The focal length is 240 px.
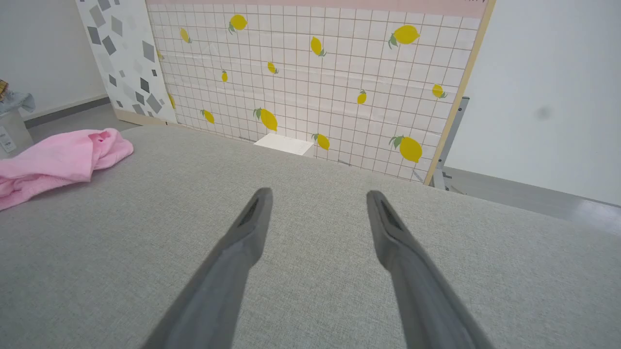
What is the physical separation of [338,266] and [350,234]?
0.05 metres

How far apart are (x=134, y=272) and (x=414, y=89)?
0.82m

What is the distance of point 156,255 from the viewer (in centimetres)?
25.3

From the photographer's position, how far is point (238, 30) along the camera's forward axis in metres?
0.90

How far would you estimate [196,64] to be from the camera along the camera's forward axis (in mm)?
1047

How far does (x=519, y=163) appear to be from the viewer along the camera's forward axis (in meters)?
0.90

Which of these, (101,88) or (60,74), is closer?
(60,74)

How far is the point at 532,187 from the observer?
0.92 meters

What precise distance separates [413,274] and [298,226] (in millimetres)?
233

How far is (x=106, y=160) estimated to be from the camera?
385 mm

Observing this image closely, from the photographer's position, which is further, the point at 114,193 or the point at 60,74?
the point at 60,74

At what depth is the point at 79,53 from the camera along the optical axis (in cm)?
151.8

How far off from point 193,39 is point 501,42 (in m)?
1.14

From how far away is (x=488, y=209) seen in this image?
14.03 inches

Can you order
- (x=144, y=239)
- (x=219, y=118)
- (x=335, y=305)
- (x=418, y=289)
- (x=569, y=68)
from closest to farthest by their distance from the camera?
(x=418, y=289), (x=335, y=305), (x=144, y=239), (x=569, y=68), (x=219, y=118)

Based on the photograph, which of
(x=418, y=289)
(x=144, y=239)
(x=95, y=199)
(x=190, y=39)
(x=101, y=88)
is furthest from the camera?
(x=101, y=88)

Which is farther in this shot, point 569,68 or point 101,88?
point 101,88

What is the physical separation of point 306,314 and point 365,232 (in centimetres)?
12.1

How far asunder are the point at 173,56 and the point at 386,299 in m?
1.27

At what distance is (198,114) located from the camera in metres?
1.20

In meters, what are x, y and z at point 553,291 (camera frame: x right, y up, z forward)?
(0.251, -0.122, 0.235)

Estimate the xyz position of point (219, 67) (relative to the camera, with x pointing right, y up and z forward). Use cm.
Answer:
(-38.6, 45.3, 100.9)

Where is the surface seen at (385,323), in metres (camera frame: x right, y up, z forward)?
(0.065, -0.129, 0.205)
